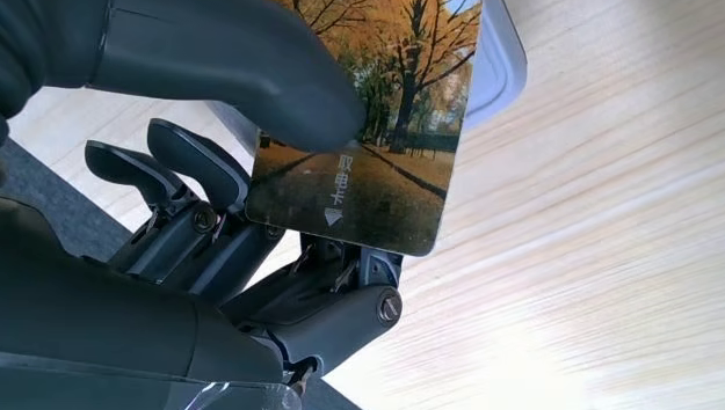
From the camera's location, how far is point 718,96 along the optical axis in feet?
0.627

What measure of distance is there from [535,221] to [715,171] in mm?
75

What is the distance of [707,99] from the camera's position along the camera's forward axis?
0.192m

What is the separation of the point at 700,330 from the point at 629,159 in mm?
124

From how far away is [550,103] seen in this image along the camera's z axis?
200 mm

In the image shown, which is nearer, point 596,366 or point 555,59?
point 555,59

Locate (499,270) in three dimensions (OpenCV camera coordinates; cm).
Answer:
(7.0, 3.3, 25.7)

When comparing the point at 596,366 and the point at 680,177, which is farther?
the point at 596,366

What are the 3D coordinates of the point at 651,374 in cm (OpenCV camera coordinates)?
(16.9, 9.9, 29.5)

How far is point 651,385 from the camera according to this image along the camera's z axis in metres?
0.300

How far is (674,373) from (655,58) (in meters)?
0.199

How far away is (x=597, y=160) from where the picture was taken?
0.699ft

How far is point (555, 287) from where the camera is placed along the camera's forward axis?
26.0 cm

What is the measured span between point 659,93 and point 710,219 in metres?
0.073

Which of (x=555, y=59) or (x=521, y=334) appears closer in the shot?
(x=555, y=59)

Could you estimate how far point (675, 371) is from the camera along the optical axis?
0.290m

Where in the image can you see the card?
(372, 89)

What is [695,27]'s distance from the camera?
17.7cm
